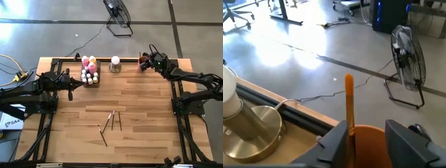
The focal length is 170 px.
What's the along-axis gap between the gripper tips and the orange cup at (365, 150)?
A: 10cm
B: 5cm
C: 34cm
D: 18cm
B
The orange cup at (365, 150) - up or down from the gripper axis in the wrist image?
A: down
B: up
A
